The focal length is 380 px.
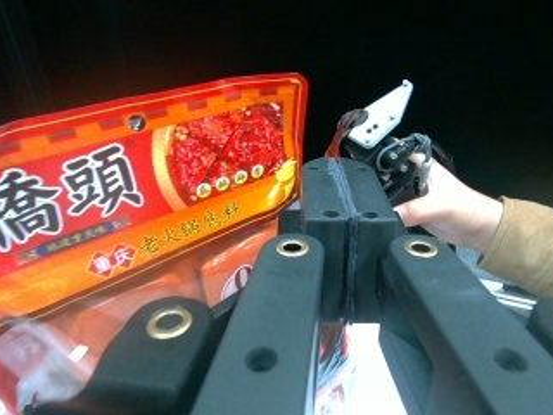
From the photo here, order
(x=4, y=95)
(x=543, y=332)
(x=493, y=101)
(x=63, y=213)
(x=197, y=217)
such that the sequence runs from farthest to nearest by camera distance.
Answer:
(x=4, y=95) > (x=493, y=101) > (x=197, y=217) > (x=63, y=213) > (x=543, y=332)

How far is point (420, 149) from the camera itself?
34.8 cm

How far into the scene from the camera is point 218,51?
1.052m

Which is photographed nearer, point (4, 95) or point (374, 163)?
point (374, 163)

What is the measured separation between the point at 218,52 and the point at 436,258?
109.0cm

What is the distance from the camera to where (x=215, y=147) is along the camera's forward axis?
0.677 feet

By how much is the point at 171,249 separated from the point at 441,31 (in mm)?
859

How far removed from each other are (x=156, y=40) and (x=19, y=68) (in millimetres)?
450

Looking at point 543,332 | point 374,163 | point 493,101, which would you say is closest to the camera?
point 543,332

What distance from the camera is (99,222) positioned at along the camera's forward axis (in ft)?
0.613

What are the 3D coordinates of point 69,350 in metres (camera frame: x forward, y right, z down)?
(0.195, -0.102, 0.071)

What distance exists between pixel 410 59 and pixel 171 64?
2.219ft

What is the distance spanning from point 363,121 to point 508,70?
2.236 feet

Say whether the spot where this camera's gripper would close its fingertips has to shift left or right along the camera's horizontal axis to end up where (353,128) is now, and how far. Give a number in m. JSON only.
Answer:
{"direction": "right", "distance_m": 0.059}

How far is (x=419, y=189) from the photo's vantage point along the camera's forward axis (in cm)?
36.3

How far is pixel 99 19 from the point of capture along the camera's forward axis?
113.2 centimetres

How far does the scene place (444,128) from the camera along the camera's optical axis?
36.50 inches

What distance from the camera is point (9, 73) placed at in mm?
1209

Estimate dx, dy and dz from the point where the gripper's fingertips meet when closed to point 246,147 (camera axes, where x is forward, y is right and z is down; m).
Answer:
(0.110, -0.031, -0.029)

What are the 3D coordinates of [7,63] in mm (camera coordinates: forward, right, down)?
(1191, -800, -432)

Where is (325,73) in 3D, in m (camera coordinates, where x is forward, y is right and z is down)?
(0.973, 0.130, -0.350)

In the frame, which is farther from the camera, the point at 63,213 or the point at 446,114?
the point at 446,114

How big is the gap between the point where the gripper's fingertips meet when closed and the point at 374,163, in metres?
0.270

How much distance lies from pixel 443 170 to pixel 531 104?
0.642 m

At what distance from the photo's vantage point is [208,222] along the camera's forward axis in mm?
219

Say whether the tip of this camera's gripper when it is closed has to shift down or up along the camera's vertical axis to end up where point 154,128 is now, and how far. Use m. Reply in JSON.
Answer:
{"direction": "up", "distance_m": 0.033}

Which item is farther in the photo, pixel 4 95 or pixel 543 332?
pixel 4 95
